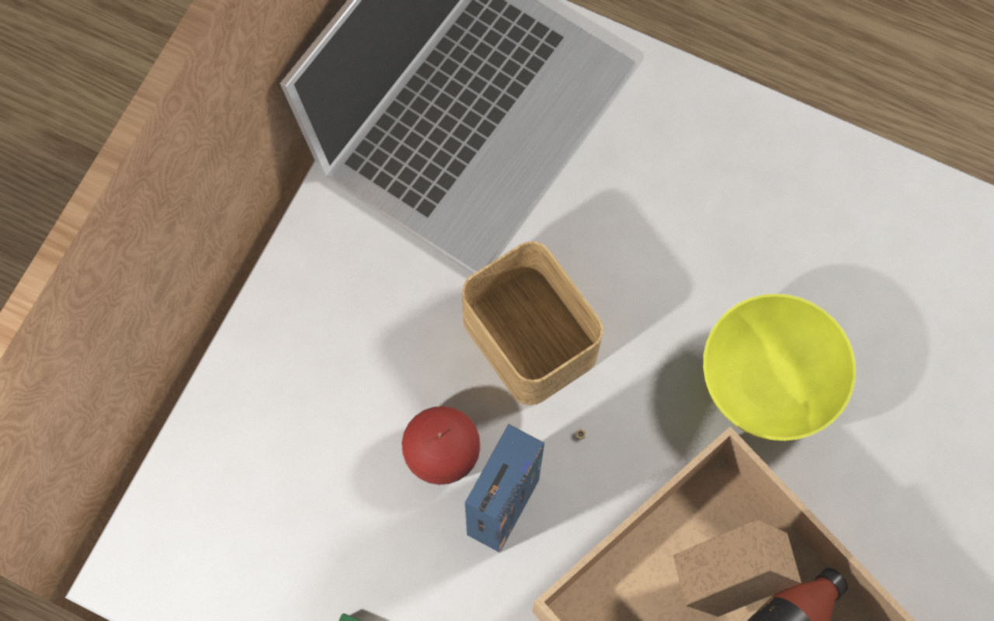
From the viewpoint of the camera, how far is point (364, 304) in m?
1.69

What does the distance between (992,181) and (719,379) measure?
1022mm

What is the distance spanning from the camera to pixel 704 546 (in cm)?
151.7

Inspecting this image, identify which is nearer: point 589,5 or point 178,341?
point 178,341

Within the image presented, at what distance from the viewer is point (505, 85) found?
175.4cm

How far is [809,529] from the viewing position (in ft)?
5.14

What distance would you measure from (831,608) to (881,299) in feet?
1.17

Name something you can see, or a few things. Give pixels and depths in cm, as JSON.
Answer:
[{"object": "laptop", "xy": [451, 112], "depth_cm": 174.4}]

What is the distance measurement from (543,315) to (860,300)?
339 millimetres

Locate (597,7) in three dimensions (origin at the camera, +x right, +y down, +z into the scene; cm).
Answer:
(16.2, -48.9, 255.9)

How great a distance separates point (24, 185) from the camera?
8.057 ft

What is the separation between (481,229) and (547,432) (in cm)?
23.1

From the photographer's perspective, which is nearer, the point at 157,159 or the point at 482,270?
the point at 157,159

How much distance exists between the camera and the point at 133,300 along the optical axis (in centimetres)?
146.7

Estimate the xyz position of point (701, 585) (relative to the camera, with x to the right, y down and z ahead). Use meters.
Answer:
(0.194, 0.261, 1.506)

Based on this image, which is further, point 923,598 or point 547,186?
point 547,186

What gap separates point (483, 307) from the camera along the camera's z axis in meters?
1.68

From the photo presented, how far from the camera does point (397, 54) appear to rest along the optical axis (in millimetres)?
1715
